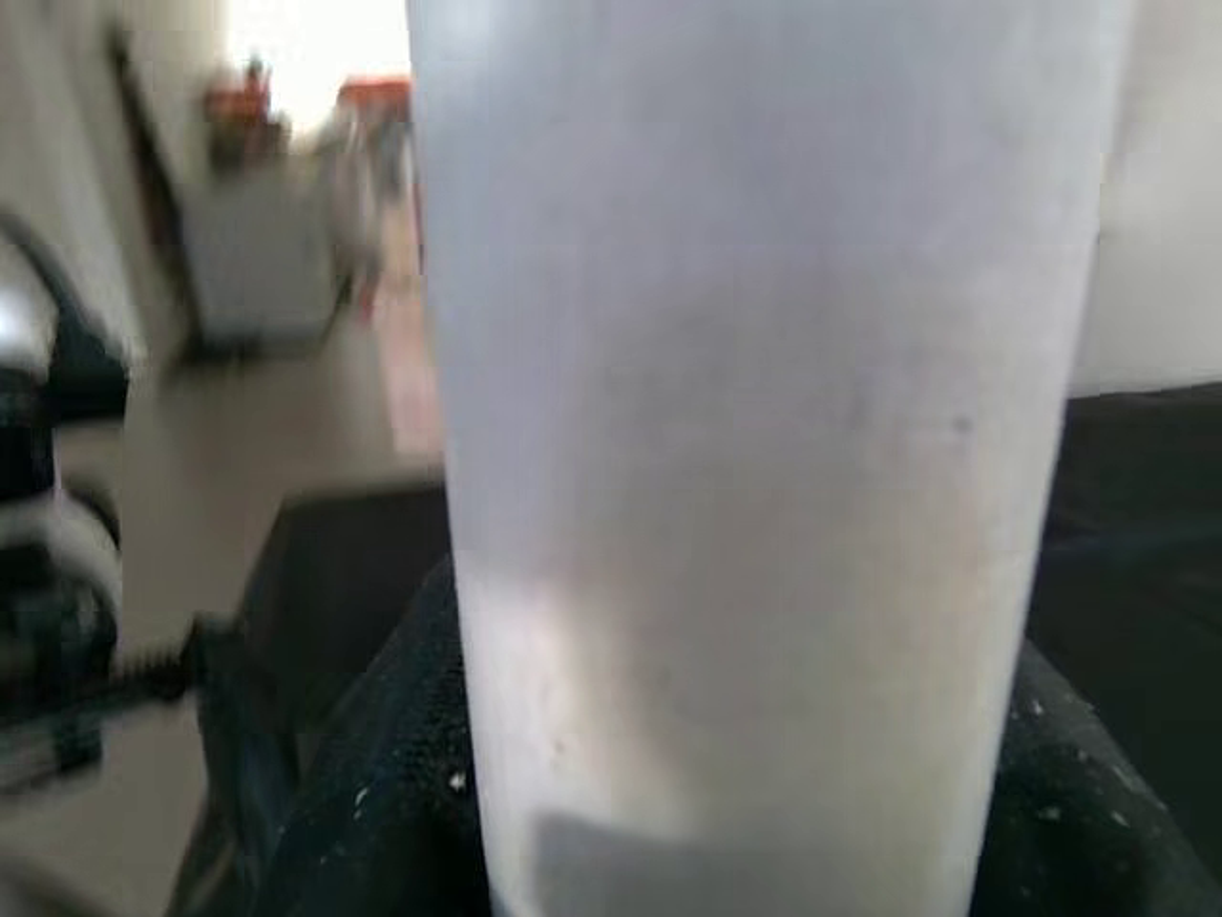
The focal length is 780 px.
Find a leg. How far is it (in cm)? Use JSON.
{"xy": [764, 442], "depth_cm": 5.4}
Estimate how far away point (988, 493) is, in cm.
5.7
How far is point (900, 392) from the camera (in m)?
0.053
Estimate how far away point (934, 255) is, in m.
0.050
